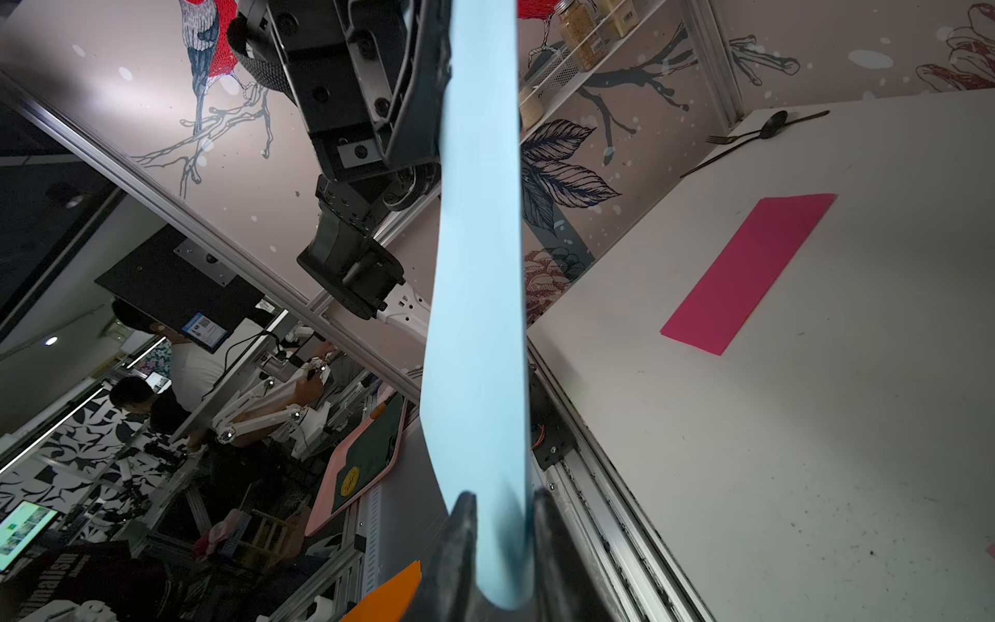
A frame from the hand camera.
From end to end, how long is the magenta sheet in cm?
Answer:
29.8 cm
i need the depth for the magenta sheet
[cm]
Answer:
54.0 cm
